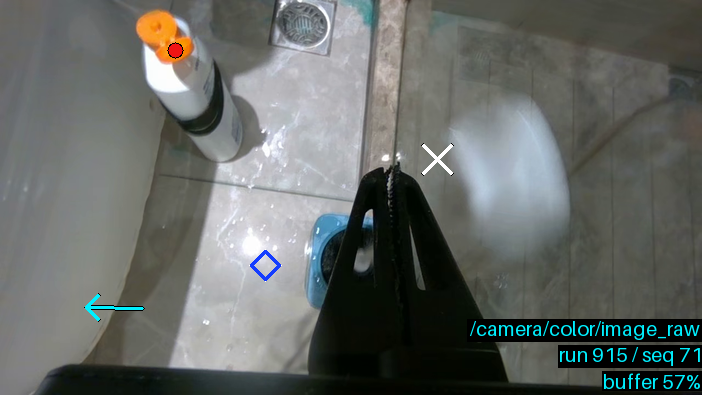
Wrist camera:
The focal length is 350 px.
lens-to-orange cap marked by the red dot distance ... 29 cm
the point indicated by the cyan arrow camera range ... 41 cm
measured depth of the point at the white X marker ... 57 cm
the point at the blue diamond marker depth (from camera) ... 51 cm
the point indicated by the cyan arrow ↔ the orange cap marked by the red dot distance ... 33 cm
